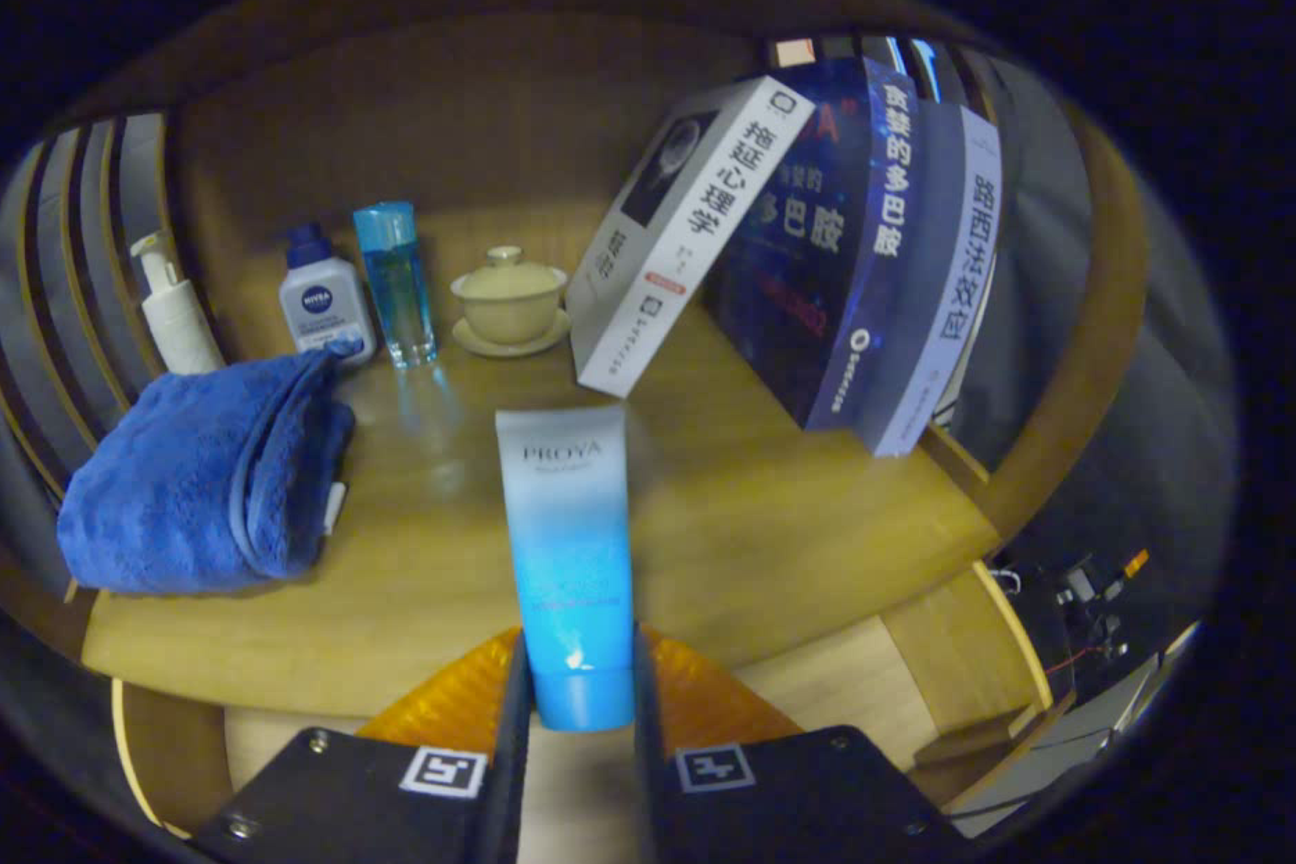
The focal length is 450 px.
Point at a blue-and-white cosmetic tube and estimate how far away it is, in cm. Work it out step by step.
Pixel: (559, 443)
Edge pixels: (515, 572), (630, 567)
Size in pixels = √((630 − 515)² + (572 − 567)²) = 115 px
Actual size ≈ 3.4 cm
Distance = focal length × actual size / size in pixels = 450 × 3.4 / 115 = 13.3 cm
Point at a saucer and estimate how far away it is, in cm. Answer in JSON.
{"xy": [467, 339], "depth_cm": 30.9}
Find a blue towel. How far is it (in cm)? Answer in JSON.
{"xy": [203, 540], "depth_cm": 13.7}
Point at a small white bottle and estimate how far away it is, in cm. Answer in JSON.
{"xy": [319, 290], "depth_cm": 26.2}
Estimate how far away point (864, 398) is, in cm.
23.3
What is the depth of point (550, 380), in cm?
29.9
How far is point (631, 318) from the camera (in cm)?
24.0
